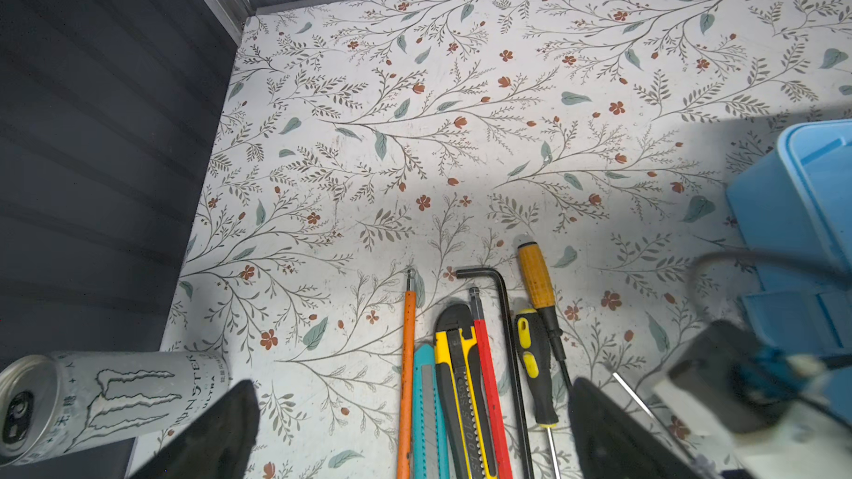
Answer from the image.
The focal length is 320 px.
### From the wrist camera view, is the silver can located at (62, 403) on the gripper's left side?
yes

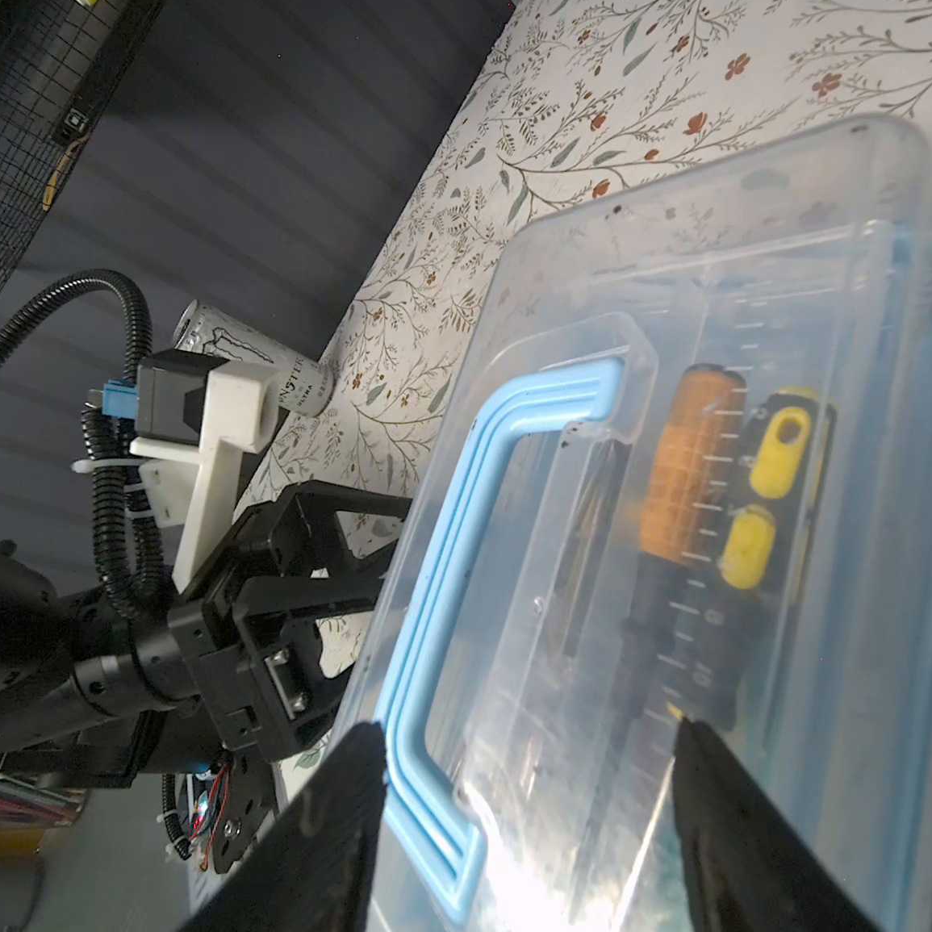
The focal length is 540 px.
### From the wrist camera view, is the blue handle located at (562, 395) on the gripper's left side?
no

